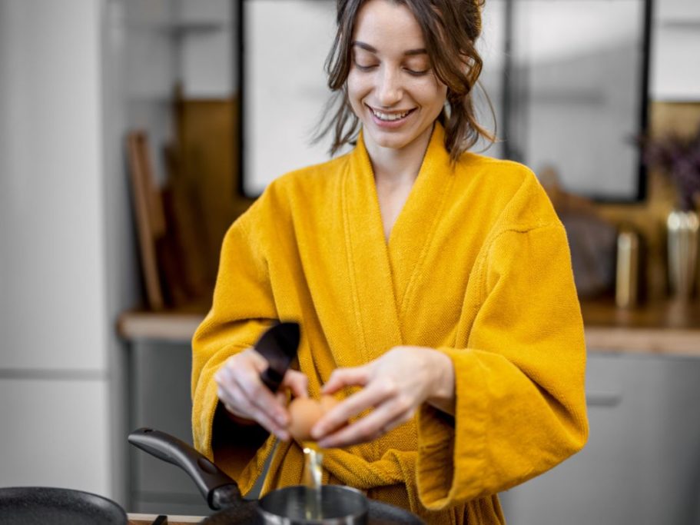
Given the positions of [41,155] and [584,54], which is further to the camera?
[584,54]

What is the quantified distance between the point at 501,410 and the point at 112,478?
1.52m

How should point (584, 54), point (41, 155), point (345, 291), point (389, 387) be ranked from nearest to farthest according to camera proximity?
point (389, 387) < point (345, 291) < point (41, 155) < point (584, 54)

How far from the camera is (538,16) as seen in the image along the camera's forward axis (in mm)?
2636

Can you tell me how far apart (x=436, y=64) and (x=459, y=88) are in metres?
0.05

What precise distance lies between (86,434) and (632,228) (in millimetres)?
1621

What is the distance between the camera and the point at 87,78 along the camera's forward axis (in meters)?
2.19

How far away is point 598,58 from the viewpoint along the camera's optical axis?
2641 mm

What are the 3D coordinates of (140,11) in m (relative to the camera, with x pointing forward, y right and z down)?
(2.43, -0.58, -0.69)

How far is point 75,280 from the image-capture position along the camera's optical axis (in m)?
2.24

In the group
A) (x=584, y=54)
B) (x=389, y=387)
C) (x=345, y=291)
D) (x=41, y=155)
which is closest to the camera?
(x=389, y=387)

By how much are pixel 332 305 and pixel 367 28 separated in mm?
393

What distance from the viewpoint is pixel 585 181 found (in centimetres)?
268

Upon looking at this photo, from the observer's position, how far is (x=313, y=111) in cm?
275

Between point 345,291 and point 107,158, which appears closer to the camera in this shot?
point 345,291

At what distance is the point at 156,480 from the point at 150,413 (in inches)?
7.4

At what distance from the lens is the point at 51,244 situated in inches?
87.9

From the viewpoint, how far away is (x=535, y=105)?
269 cm

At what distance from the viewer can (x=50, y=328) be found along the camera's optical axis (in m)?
2.25

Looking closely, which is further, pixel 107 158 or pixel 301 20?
pixel 301 20

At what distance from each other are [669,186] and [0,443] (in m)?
2.04

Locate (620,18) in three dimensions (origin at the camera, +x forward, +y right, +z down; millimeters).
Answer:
(2609, 806, -726)

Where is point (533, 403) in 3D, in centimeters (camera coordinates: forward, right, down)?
(107, 22, 17)
